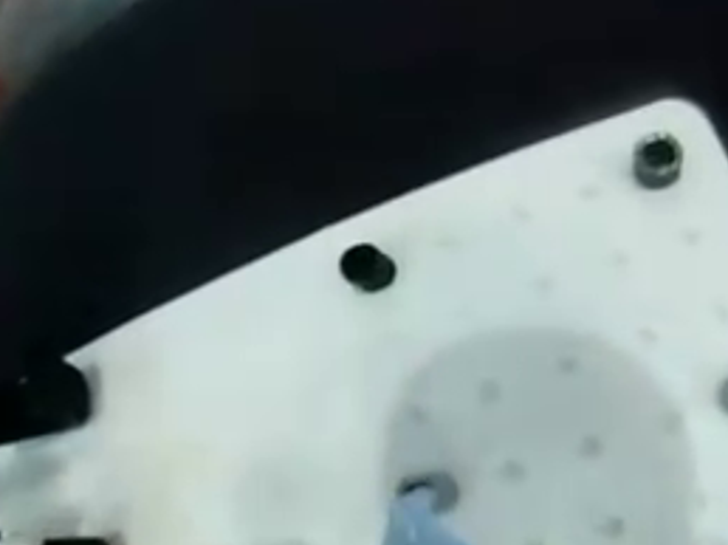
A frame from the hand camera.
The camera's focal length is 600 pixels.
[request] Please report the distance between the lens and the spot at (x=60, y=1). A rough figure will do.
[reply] ~199 cm.
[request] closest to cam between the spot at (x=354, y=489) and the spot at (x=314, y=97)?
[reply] The spot at (x=354, y=489).
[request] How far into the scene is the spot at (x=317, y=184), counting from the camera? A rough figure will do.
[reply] ~19 cm.
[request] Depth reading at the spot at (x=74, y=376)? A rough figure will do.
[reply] ~19 cm.
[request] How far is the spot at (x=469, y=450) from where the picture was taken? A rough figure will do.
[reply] ~14 cm.
